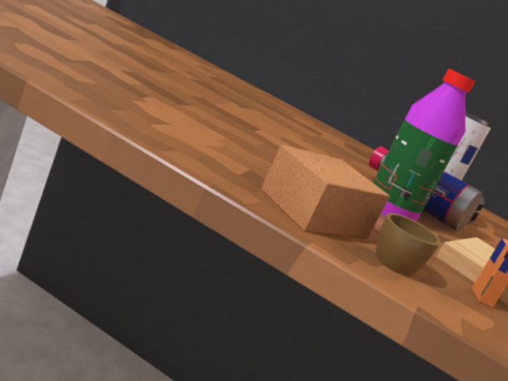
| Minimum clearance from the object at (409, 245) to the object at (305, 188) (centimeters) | 1.4 centimetres |
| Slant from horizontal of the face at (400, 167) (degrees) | 90° |
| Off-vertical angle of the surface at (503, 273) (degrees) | 0° |
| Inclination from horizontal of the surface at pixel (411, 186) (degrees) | 90° |
